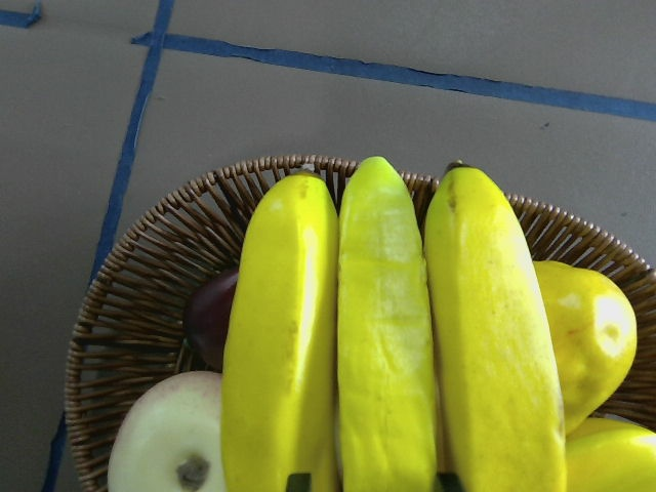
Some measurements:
The straight-line distance between the stubby yellow fruit at pixel (584, 328) and pixel (19, 161) is 33.4 centimetres.
The camera is separated from the stubby yellow fruit at pixel (584, 328) by 17.9 centimetres.
Pixel (55, 193) is at a depth of 30.1 centimetres.
distance from pixel (563, 261) to pixel (414, 337) is roughly 12.0 centimetres
As the crow flies, pixel (55, 193) to pixel (54, 216) is 1.5 centimetres.
The vector from pixel (599, 353) to pixel (515, 52) has a length of 18.2 centimetres.
